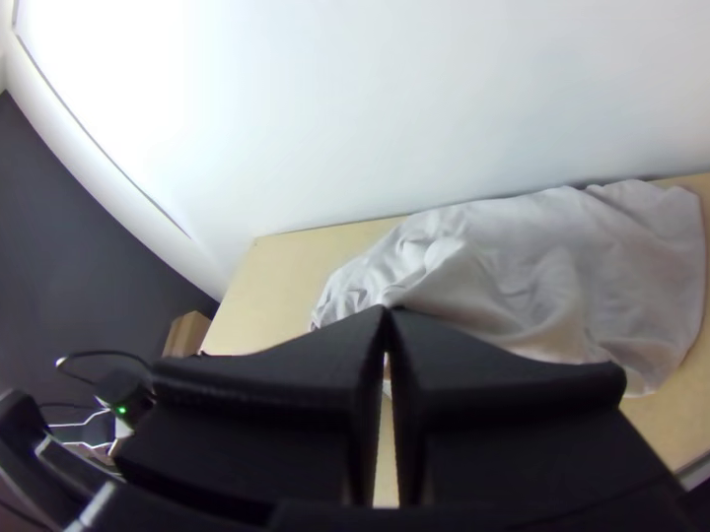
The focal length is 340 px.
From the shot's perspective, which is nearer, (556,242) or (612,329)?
(612,329)

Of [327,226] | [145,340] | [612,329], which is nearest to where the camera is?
[612,329]

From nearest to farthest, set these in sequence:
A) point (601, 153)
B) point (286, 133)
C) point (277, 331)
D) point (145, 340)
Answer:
point (601, 153) < point (286, 133) < point (277, 331) < point (145, 340)

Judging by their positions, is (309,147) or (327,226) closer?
(309,147)

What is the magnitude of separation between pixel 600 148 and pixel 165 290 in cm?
189.1

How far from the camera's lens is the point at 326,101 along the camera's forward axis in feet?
1.649

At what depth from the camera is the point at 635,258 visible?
1.089ft

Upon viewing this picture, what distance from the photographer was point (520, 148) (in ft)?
1.509

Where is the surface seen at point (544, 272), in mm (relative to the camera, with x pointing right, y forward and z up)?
(250, 400, -14)

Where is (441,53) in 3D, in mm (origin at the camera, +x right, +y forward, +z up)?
(111, 377, 282)

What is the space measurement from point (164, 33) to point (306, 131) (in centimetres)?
35.5

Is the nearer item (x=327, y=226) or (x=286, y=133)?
(x=286, y=133)

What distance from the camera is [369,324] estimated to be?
0.272 feet

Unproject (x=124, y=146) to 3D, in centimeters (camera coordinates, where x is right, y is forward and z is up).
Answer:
(-71.3, 80.9, 33.3)

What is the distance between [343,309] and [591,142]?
1.620 feet

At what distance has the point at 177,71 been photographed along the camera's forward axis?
52.0cm

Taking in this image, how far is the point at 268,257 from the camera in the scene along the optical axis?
2.783ft

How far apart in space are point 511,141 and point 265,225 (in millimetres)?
655

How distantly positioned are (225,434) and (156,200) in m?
1.217

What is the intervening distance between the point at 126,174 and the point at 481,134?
1113 millimetres

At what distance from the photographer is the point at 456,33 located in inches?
13.60

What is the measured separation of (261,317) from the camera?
0.721m

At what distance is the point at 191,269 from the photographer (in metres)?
1.500
